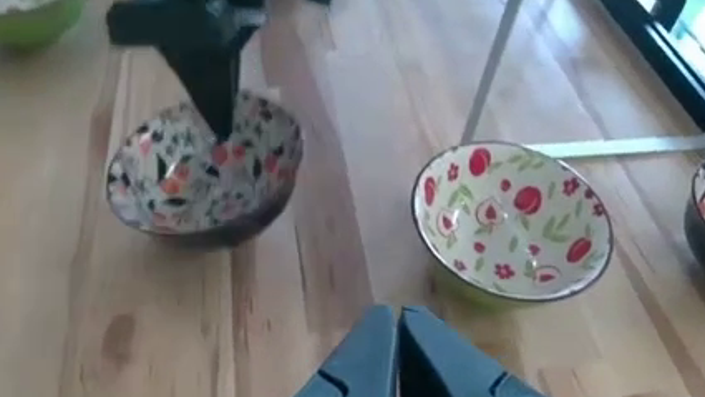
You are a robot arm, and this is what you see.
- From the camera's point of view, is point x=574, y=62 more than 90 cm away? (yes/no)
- no
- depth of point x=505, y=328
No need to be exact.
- ~33 cm
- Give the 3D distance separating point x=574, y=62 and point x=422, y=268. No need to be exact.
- ~30 cm
